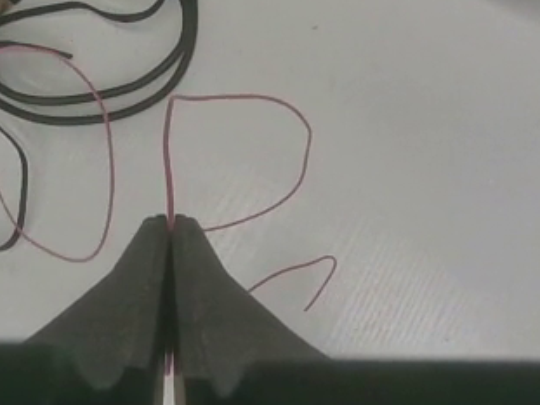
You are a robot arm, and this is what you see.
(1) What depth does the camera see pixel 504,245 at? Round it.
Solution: 15 in
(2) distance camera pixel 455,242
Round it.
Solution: 15 in
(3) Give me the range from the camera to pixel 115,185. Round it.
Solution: 16 in
